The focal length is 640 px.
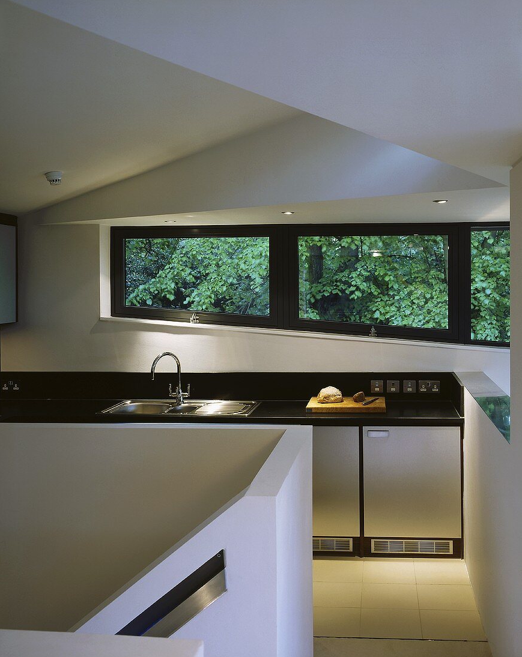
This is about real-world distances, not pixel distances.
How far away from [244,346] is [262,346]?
0.14 metres

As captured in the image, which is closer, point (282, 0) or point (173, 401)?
point (282, 0)

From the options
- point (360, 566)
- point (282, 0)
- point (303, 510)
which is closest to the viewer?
point (282, 0)

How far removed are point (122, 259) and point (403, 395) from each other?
2323mm

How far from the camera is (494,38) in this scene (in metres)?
1.23

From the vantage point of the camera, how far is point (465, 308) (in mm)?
4383

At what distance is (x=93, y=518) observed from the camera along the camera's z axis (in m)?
3.01

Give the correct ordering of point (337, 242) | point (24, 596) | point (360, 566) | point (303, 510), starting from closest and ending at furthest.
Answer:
point (303, 510)
point (24, 596)
point (360, 566)
point (337, 242)

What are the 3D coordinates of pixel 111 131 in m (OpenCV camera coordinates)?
(-0.69, -0.91, 2.93)

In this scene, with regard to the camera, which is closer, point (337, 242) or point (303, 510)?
point (303, 510)

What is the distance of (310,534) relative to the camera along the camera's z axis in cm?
286

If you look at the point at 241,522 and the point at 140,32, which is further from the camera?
the point at 241,522

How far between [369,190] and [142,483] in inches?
72.5

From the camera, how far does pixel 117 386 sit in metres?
4.74

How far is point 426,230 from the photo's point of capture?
14.5ft

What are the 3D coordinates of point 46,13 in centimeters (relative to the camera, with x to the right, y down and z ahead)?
(-46, -68, 137)

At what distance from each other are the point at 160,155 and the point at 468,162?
2055 mm

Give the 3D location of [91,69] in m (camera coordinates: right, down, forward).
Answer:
(-0.57, -0.87, 2.14)

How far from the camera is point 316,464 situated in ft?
13.1

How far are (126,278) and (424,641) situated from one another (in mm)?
3202

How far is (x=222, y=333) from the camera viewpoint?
4.62 metres

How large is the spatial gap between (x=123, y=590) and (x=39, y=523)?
3.98 ft

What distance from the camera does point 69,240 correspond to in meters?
4.70
